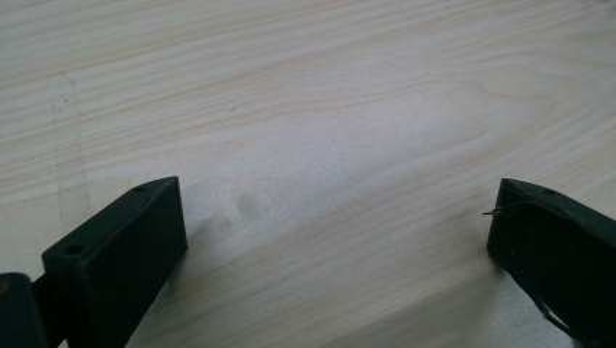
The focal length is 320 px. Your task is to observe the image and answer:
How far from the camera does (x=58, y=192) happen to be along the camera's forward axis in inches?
4.29

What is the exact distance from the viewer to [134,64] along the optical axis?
133 millimetres

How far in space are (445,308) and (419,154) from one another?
5.2 centimetres

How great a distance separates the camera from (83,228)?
63 millimetres

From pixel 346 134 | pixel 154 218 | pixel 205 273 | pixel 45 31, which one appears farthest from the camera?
pixel 45 31

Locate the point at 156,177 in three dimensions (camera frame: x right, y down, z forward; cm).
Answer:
(-5.4, 0.1, 11.1)

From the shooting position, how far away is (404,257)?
10.0 cm

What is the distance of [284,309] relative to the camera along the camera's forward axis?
0.094 meters

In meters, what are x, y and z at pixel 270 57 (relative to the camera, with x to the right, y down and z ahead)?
(-0.016, -0.050, 0.135)

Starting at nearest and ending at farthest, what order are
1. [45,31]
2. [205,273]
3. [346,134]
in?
1. [205,273]
2. [346,134]
3. [45,31]

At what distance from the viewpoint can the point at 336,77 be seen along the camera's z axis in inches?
5.14

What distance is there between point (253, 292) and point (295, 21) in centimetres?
11.8

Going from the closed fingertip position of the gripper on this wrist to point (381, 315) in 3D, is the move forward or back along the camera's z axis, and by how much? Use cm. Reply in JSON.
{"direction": "back", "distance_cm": 2.0}

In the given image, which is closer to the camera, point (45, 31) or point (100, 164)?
point (100, 164)

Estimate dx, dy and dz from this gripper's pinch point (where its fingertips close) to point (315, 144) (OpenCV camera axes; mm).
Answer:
(-7, -19, 4)

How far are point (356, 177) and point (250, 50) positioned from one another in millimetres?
74

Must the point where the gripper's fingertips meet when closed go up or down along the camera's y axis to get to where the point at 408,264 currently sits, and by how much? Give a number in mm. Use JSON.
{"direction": "down", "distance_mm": 21}

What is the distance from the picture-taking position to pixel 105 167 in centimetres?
11.3

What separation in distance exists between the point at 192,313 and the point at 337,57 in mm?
112

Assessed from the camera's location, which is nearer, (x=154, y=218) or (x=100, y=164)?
(x=154, y=218)

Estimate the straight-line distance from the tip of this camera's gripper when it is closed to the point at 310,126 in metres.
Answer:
0.028

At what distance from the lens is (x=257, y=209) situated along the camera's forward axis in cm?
10.7

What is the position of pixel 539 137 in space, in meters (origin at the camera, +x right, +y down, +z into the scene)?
(0.088, -0.014, 0.119)

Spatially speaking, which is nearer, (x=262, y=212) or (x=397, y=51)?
(x=262, y=212)

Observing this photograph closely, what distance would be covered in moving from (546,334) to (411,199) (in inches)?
2.08

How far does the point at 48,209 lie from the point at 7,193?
0.017m

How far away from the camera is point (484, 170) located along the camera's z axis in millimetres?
113
